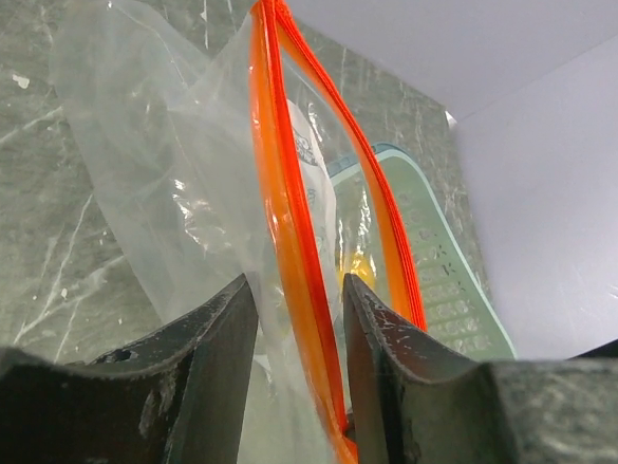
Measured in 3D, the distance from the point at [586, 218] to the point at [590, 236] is 3.4 cm.
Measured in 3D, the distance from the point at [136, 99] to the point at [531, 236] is 74.3 cm.
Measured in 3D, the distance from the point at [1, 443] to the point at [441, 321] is 46.5 cm.
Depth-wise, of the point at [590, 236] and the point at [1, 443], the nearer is the point at [1, 443].
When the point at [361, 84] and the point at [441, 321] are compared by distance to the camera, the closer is the point at [441, 321].
